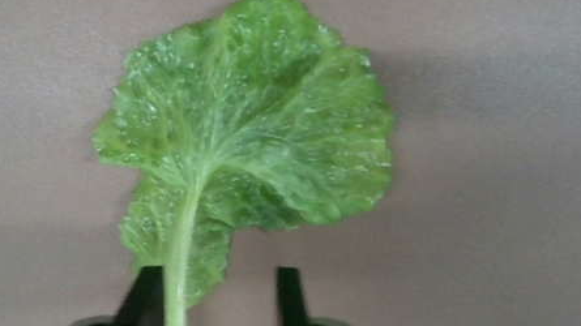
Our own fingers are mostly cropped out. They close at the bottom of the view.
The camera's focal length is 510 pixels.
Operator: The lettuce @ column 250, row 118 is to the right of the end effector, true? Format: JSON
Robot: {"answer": true}
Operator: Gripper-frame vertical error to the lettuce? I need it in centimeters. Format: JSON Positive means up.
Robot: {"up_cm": 5.9}
